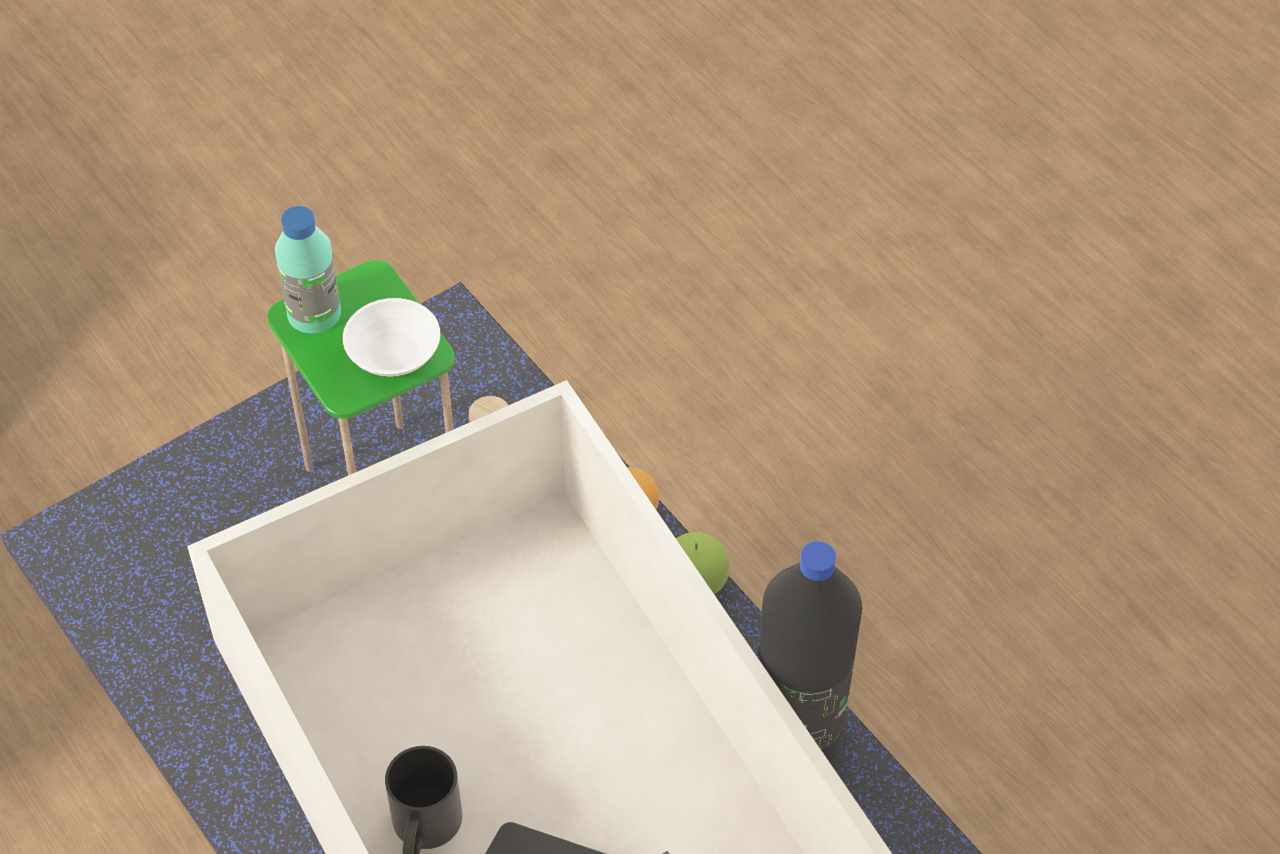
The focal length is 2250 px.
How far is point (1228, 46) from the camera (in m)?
3.697
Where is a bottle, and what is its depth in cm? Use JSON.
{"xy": [812, 641], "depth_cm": 195.1}
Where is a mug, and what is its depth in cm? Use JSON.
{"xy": [423, 798], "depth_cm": 211.6}
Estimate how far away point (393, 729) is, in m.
2.164
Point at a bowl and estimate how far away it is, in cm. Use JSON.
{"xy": [391, 336], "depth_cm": 212.6}
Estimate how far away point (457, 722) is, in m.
2.169
